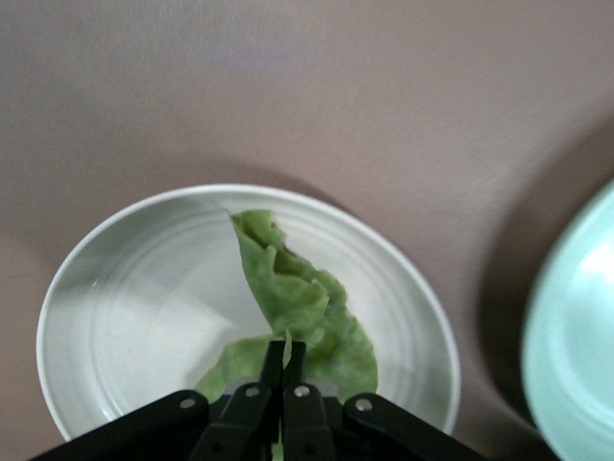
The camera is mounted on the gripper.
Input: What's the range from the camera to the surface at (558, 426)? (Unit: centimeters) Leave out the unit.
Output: 18.3
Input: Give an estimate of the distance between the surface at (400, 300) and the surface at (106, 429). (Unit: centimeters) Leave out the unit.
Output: 12.3
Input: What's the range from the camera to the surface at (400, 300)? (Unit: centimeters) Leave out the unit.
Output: 17.2
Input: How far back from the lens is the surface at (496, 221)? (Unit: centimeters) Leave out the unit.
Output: 17.2
